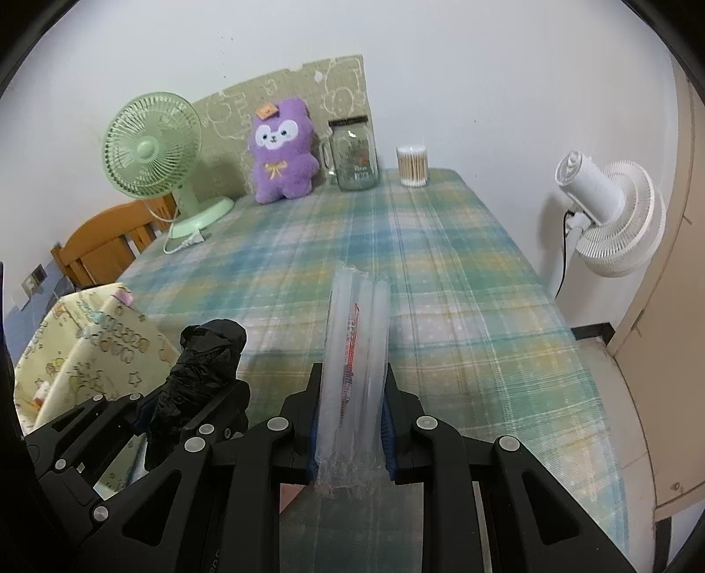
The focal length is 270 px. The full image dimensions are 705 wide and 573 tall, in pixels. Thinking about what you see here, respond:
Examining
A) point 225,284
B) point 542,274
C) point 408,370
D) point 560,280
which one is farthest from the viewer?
point 542,274

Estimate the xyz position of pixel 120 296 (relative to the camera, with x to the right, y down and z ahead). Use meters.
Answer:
(-0.183, -0.006, 0.159)

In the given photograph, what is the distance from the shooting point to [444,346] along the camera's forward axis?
0.196 m

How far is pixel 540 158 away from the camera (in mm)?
466

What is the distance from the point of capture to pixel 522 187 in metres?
0.527

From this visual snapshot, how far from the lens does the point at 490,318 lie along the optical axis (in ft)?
0.678

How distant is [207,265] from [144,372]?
0.220 metres

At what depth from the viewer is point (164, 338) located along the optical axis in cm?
20.6

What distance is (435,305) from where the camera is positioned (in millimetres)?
228

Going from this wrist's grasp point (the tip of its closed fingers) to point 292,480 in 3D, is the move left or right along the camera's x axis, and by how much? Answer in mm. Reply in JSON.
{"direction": "left", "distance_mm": 18}

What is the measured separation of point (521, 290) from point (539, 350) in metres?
0.072

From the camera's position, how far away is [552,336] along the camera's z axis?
6.99 inches

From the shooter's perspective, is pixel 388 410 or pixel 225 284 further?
pixel 225 284

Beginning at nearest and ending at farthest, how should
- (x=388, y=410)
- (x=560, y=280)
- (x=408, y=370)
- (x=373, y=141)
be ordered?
(x=388, y=410), (x=408, y=370), (x=373, y=141), (x=560, y=280)

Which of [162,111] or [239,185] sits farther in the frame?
[239,185]

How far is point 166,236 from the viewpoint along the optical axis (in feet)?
1.703

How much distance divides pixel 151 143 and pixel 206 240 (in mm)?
222

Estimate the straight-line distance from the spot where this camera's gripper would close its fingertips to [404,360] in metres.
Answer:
0.074

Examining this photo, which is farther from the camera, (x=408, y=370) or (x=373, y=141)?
(x=373, y=141)

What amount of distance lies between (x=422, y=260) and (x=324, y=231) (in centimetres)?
15.1

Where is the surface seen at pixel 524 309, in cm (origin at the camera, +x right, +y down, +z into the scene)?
(15.4, 0.5, 20.6)

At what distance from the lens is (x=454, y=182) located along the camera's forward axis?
1.482 feet

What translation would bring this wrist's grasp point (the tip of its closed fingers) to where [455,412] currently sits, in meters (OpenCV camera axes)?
(0.066, 0.033, 0.026)

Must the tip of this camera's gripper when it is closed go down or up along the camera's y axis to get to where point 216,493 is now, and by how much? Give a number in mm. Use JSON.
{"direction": "down", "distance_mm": 19}

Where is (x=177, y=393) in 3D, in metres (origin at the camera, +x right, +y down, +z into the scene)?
(-0.084, 0.043, 0.107)

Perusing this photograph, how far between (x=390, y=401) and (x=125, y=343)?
8.06 inches

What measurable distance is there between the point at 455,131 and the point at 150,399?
645mm
